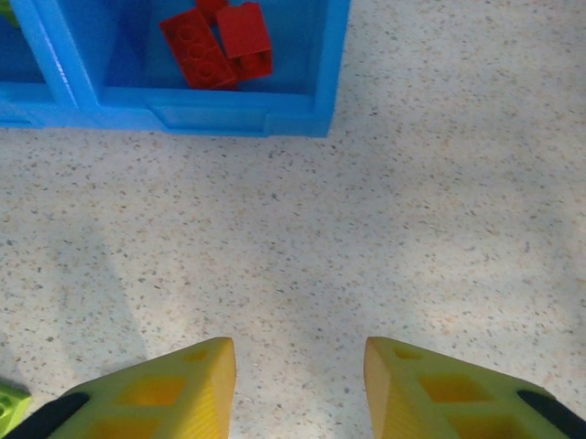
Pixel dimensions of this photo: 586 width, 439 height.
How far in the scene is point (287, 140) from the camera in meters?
0.272

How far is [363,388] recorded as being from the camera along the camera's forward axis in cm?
24.3

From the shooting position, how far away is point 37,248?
25.0cm

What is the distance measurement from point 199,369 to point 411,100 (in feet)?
0.882

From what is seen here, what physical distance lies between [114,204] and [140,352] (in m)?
0.106

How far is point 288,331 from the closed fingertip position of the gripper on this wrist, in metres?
0.160

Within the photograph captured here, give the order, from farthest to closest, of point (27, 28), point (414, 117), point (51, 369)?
1. point (414, 117)
2. point (51, 369)
3. point (27, 28)

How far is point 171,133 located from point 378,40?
18.1 centimetres

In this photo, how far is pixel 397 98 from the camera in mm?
281

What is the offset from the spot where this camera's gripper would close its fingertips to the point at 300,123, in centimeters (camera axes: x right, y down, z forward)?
(0.3, -9.7, 13.1)

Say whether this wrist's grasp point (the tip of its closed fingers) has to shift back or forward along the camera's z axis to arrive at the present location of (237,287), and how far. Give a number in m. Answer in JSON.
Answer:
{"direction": "forward", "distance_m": 0.158}

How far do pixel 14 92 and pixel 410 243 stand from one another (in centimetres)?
27.3

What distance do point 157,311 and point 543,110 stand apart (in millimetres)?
333

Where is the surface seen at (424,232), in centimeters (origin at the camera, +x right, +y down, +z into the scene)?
(9.6, 0.7, 26.3)

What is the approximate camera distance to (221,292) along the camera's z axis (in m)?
0.250

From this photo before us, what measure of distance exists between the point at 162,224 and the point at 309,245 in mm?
107

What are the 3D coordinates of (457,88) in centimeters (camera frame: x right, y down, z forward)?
(13.0, -10.8, 28.5)

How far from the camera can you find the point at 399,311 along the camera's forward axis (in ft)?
0.829

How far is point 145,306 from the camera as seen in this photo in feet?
0.808

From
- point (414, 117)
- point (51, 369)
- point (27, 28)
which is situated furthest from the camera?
point (414, 117)

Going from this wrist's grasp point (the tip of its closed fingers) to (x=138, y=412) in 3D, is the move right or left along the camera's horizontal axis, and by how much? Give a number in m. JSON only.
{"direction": "left", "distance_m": 0.027}

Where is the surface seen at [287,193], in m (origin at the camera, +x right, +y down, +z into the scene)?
(-0.005, -0.022, 0.264)

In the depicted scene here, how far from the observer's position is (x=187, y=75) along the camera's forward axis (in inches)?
9.79

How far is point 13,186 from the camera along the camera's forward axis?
25.7 cm

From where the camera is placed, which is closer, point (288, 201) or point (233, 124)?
point (233, 124)

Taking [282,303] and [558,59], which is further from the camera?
[558,59]

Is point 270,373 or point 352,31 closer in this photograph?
point 270,373
